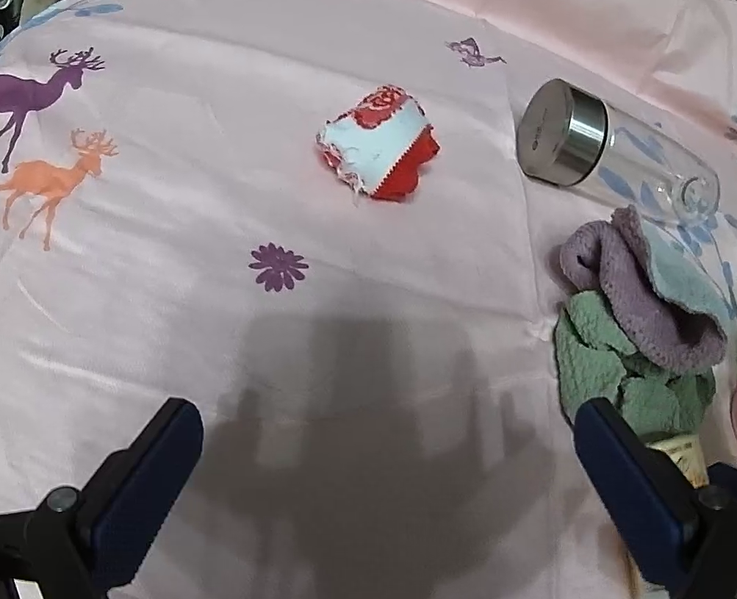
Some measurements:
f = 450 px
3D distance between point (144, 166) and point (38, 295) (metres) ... 0.078
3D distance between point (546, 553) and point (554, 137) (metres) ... 0.216
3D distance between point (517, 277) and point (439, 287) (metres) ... 0.046
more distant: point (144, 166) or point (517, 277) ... point (517, 277)
